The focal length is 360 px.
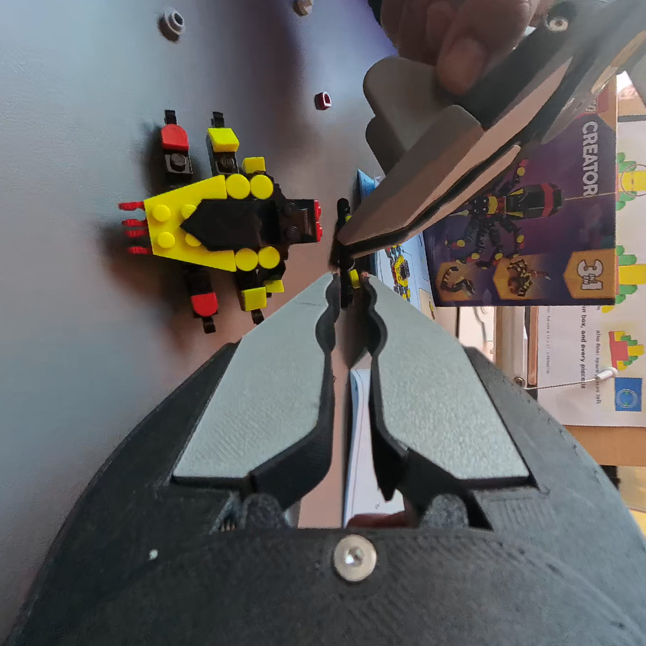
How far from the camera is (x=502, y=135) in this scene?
0.130 metres

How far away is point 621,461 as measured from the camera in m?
0.315

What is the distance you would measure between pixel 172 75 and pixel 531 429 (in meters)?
0.159

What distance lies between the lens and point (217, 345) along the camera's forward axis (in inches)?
5.87

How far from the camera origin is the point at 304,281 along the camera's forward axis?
189 millimetres

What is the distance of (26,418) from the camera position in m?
0.103

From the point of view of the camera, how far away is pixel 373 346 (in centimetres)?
10.5

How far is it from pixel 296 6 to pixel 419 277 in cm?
18.0

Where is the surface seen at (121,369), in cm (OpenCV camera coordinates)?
(-6.3, 1.4, 12.1)

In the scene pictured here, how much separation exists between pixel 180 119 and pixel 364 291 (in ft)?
0.305

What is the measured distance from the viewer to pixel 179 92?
5.25 inches

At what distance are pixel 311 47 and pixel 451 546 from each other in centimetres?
23.0

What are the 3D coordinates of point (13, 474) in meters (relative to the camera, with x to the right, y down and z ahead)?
(-0.079, 0.039, 0.102)

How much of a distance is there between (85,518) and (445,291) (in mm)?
286

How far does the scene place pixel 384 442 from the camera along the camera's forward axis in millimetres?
71

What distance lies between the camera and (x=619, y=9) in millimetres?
106

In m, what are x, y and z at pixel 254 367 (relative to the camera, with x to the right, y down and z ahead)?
(-0.016, 0.011, 0.090)

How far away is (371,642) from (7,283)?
0.372ft
